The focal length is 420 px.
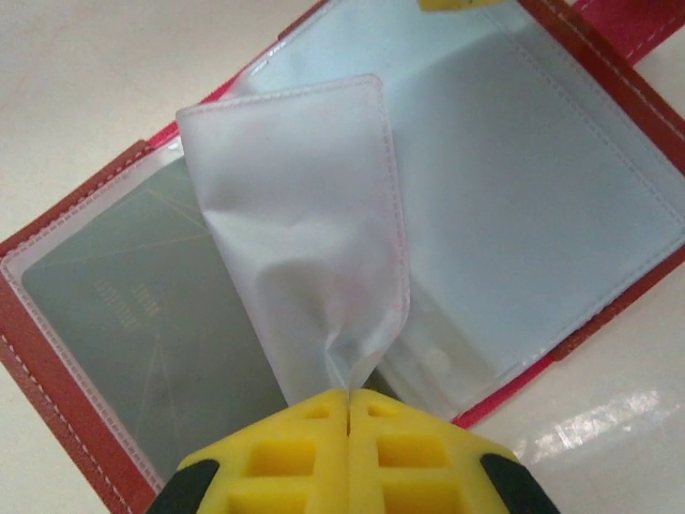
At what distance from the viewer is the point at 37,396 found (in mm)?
105

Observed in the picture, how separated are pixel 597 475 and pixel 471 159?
7.9cm

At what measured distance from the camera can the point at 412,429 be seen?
0.07m

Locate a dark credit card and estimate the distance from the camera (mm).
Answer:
(119, 322), 105 mm

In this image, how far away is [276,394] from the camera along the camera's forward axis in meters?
0.10

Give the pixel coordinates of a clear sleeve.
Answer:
(301, 214)

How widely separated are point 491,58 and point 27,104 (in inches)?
4.99

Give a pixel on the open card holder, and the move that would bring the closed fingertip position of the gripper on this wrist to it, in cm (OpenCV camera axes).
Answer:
(64, 375), offset (-7.2, -0.5, 1.1)

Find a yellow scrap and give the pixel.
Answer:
(460,5)

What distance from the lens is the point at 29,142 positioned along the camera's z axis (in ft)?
0.38

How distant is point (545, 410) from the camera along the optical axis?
0.10 m

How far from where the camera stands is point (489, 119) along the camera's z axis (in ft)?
0.34

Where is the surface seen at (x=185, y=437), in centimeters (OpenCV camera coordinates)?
(-3.8, 4.4, 10.1)

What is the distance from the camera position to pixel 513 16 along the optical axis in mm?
105

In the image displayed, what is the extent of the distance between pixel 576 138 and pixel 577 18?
3.1cm

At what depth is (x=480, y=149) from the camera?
0.10 m

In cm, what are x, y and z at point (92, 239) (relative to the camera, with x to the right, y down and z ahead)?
(-6.5, -0.4, 10.9)

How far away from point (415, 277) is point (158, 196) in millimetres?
69
